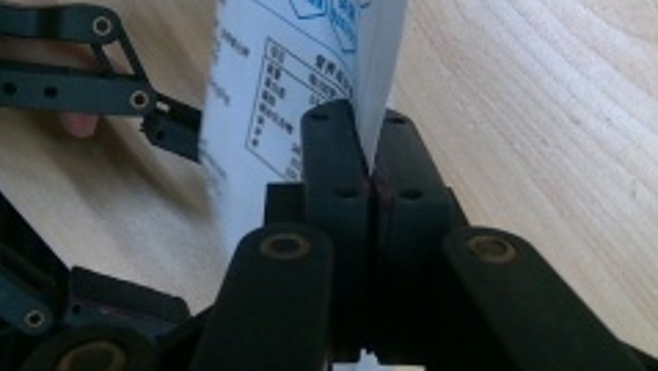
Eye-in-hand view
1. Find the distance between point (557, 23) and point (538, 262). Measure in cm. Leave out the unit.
21.1
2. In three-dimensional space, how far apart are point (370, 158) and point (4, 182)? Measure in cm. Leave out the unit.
21.4
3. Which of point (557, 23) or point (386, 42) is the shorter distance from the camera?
point (386, 42)
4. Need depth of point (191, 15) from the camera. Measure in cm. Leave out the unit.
24.3
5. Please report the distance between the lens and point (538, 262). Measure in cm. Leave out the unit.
7.3
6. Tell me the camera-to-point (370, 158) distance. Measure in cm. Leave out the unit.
9.3
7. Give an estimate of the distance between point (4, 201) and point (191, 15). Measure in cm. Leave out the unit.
12.5
